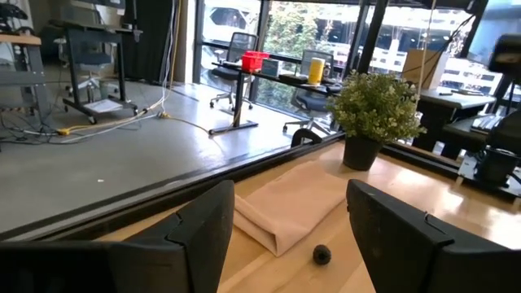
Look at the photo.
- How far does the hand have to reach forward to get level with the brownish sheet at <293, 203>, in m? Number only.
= 0.27
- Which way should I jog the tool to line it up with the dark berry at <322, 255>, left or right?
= right
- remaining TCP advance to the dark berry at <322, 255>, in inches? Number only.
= 7
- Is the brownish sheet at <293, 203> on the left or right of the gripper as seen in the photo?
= right
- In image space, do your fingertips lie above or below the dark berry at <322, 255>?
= above
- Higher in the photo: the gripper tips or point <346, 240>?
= the gripper tips
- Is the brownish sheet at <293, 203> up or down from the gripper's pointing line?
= down
